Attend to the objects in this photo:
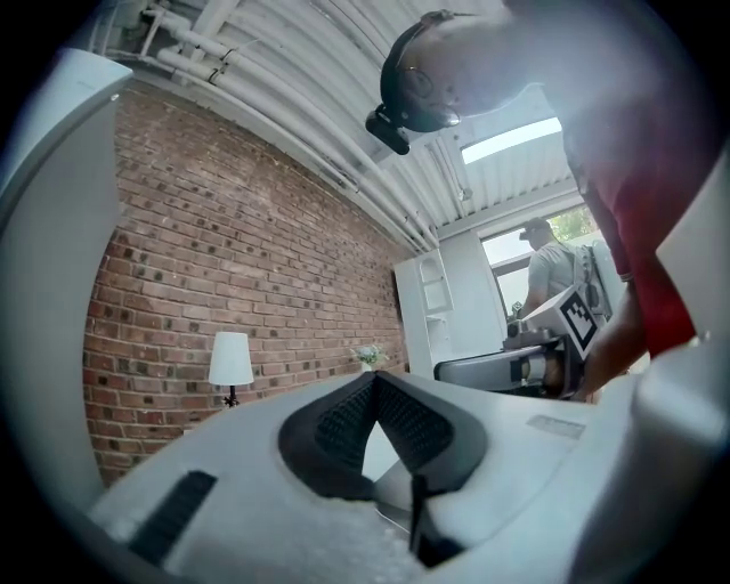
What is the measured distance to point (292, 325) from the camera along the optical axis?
2.941 ft

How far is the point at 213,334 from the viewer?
1.873 feet

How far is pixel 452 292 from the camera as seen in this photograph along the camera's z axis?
2686 mm

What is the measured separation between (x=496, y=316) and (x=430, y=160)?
231.1cm

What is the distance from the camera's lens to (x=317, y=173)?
1.416 meters

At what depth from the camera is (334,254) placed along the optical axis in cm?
133.5

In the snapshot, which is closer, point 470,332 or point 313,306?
point 313,306

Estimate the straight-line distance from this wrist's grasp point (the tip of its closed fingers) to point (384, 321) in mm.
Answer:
1569

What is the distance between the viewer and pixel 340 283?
129.8 centimetres

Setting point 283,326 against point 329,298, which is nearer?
point 283,326

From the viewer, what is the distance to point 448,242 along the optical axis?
287.4 centimetres

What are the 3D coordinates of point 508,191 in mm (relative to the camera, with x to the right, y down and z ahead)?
(2165, -1581, 2050)

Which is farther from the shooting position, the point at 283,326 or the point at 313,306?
the point at 313,306

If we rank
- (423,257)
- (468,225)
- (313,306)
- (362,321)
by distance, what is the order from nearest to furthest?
(313,306) < (362,321) < (423,257) < (468,225)

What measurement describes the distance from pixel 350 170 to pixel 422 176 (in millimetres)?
1083

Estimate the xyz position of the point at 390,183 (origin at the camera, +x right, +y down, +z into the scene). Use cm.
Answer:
(20.6, -110.4, 157.8)

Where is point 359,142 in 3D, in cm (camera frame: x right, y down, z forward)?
(-10.9, -155.2, 145.5)

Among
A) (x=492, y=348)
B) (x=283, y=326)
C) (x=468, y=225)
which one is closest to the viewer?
(x=283, y=326)

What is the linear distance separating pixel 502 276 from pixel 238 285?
11.009 feet

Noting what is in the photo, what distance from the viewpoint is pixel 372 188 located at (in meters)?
1.616

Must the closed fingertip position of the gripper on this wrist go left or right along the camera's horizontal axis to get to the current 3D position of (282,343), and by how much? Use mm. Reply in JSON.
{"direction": "left", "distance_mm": 465}

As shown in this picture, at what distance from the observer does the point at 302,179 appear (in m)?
1.239

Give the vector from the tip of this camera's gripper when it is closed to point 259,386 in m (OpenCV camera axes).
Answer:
(-0.521, 0.386, 0.548)

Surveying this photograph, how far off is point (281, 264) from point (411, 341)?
1382 millimetres

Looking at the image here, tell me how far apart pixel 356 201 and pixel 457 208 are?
5.801ft

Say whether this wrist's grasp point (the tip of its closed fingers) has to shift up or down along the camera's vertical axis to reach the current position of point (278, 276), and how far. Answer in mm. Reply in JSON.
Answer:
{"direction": "up", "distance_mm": 137}

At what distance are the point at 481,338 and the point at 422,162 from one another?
8.301 ft
